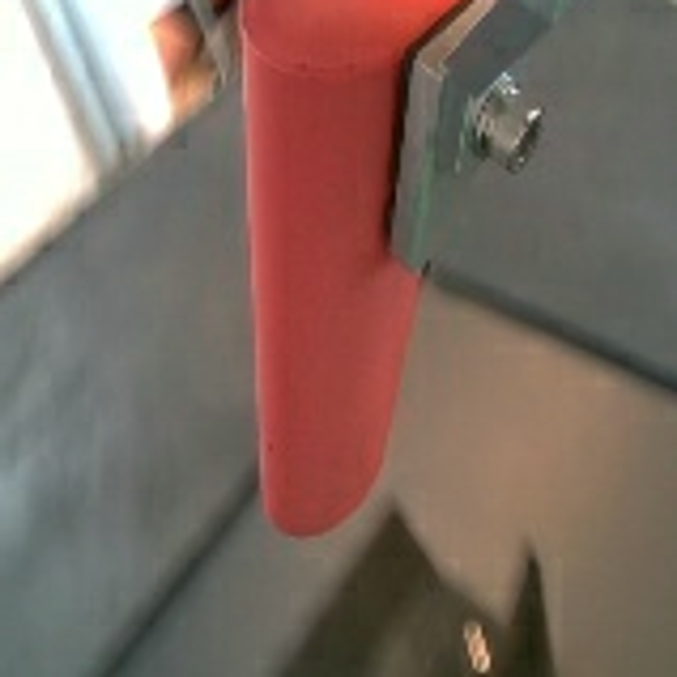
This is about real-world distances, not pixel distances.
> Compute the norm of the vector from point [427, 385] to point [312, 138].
They're about 401mm apart.
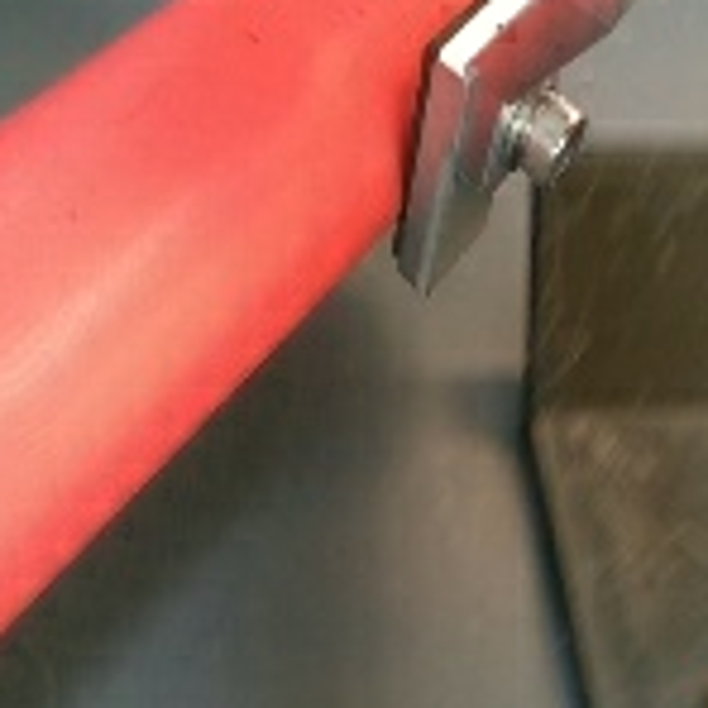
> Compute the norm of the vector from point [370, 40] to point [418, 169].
They're about 21mm apart.
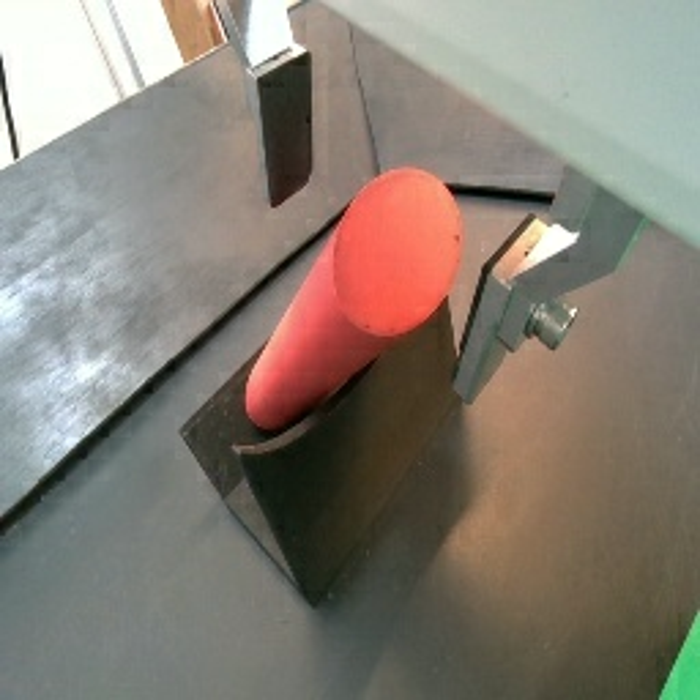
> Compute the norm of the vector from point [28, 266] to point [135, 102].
They're about 160mm apart.
